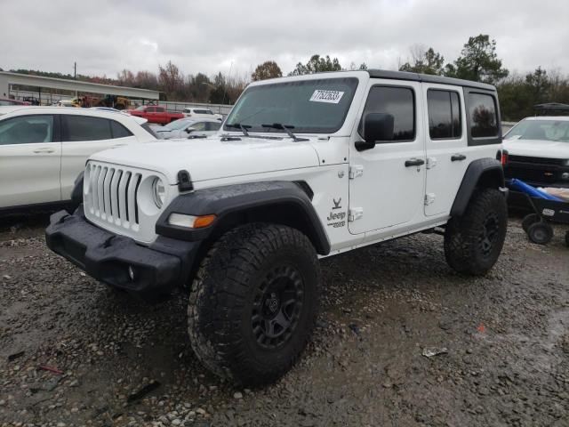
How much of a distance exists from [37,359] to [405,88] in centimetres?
340

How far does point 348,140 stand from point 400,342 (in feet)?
5.06

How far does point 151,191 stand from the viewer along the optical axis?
253 cm

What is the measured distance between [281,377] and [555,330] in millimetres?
2379

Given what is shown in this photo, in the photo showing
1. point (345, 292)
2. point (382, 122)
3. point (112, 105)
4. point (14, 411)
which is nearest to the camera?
point (14, 411)

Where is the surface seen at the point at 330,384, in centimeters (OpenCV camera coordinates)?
(28, 106, 273)

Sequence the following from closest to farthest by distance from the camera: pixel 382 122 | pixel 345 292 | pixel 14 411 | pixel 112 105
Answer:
pixel 14 411
pixel 382 122
pixel 345 292
pixel 112 105

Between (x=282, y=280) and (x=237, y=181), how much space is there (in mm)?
646

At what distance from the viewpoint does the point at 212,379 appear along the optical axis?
2.71 m

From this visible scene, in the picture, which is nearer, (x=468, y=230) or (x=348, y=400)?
(x=348, y=400)

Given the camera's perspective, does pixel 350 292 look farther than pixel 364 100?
Yes

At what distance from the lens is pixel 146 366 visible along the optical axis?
284cm

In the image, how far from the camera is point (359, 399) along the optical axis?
102 inches

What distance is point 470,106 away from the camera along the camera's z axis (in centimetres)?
439

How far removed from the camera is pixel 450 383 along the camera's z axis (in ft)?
9.13

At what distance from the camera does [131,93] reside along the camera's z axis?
49062 millimetres

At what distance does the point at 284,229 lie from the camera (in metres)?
2.62

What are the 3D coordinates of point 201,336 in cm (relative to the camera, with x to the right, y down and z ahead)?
(-45, 66, 237)

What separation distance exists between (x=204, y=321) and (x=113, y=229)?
89 centimetres

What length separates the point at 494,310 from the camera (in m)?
3.90

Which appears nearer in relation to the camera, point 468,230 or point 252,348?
point 252,348

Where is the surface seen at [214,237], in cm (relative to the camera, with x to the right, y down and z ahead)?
(-41, 14, 260)

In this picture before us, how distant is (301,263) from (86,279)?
2.52m
